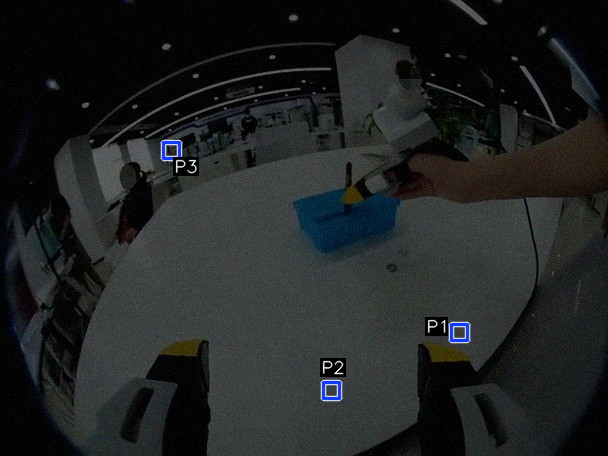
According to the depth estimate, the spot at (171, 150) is 3647 mm from the camera.
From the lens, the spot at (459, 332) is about 173 mm away.
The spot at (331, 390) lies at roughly 157 mm from the camera.
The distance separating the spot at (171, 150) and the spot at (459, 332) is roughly 5660 mm.
